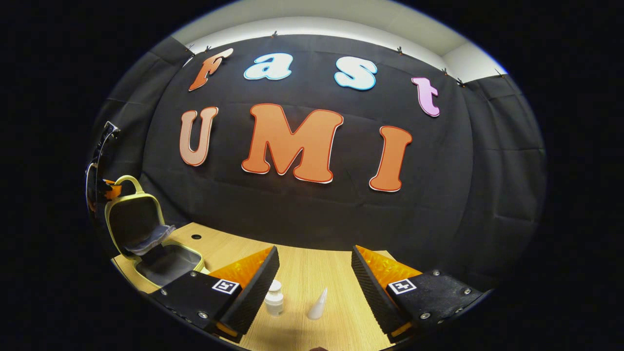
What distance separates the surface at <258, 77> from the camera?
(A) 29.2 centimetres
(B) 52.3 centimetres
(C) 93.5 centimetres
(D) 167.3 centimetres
B
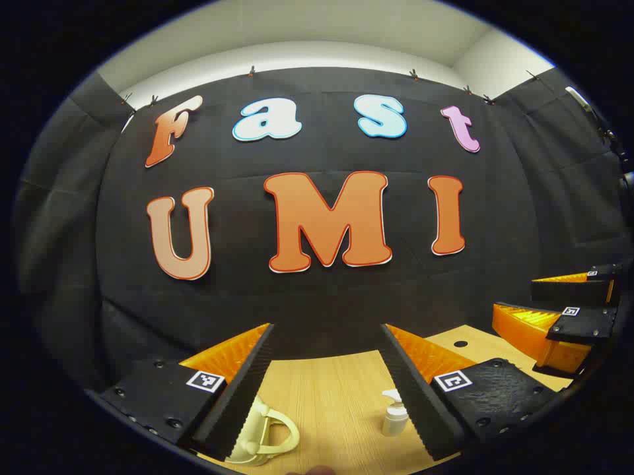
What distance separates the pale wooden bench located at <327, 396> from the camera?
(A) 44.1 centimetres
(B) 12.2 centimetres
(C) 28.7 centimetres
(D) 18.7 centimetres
A
